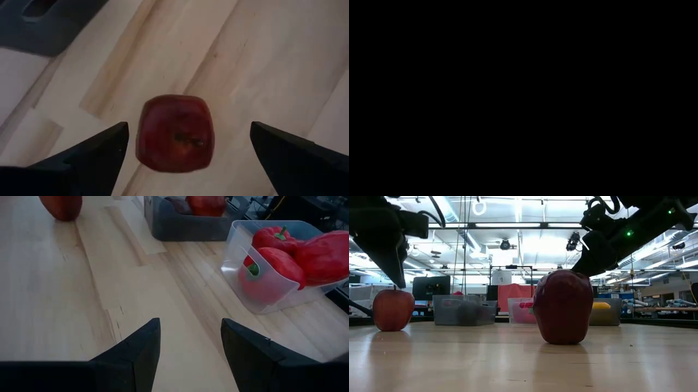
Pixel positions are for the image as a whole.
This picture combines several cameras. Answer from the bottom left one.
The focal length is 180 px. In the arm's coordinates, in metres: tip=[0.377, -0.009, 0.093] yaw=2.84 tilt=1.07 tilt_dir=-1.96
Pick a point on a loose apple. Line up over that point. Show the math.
Loose apple: pixel (60, 206)
Spot straight below the gripper: (169, 376)
Gap right in the image ≈ -0.195 m
Gap up in the image ≈ 0.244 m
Image right, in the arm's axes = (cos(yaw), sin(yaw)) = (cos(2.84), sin(2.84)) = (-0.955, 0.297)
Image up, in the arm's axes = (-sin(yaw), cos(yaw)) = (-0.297, -0.955)
Move = gap right × image right + gap up × image up = -0.195 × (-0.955, 0.297) + 0.244 × (-0.297, -0.955) = (0.114, -0.291) m
New position = tip + move = (0.377, -0.009) + (0.114, -0.291) = (0.491, -0.300) m
Distance to move = √(0.114² + (-0.291)²) = 0.313 m
Lined up before the move (within 0.02 m)? 0.313 ≥ 0.02, so no
